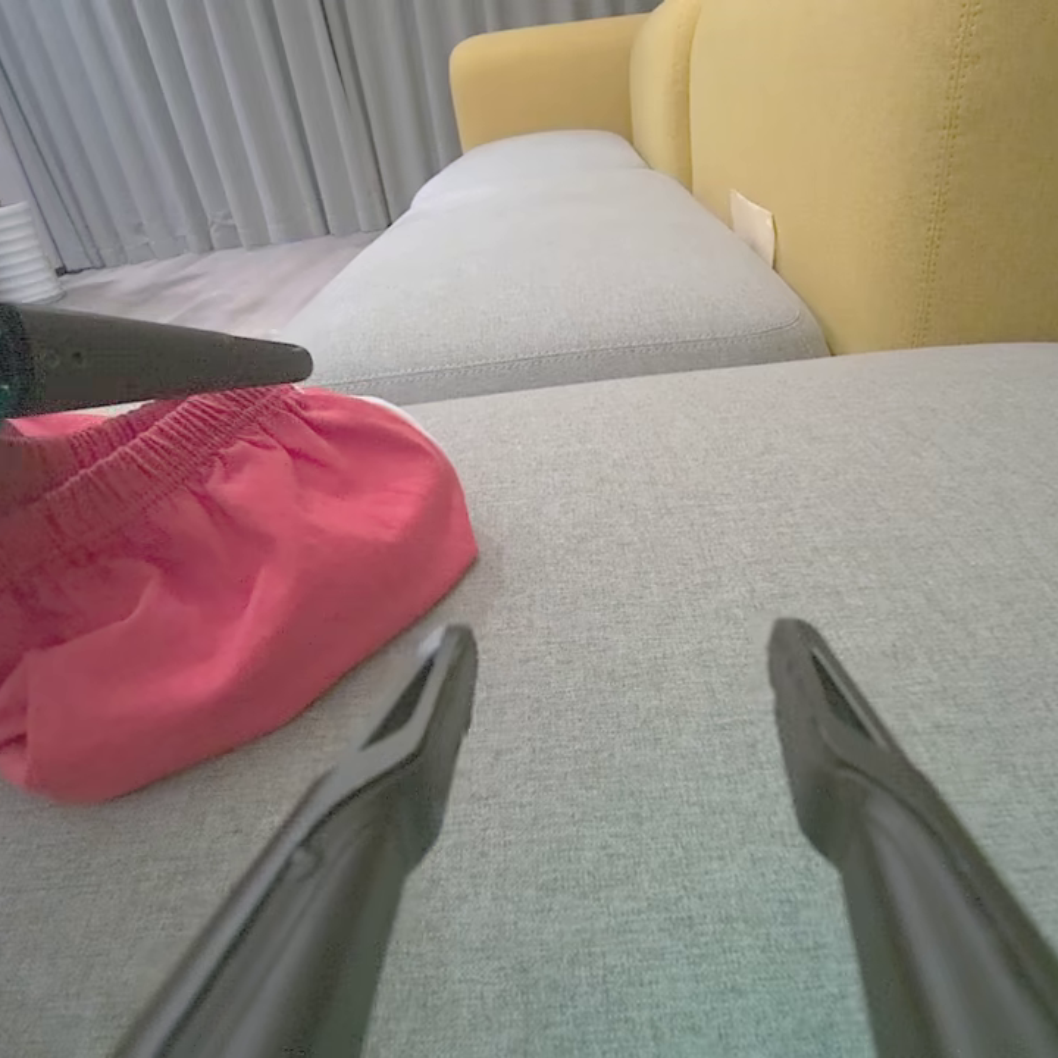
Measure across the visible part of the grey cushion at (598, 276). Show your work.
Real span ≈ 48.6 cm
Opposite edges: (303, 310), (759, 258)
Apparent span = √((759 − 303)² + (310 − 258)²) = 459 px
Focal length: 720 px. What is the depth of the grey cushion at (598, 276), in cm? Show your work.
Depth = focal length × real span / apparent span = 720 × 48.6 / 459 = 76.2 cm
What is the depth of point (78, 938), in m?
0.171
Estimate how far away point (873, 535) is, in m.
0.266
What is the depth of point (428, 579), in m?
0.240
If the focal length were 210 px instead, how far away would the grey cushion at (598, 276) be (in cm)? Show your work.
Depth = focal length × real span / apparent span = 210 × 48.6 / 459 = 22.2 cm
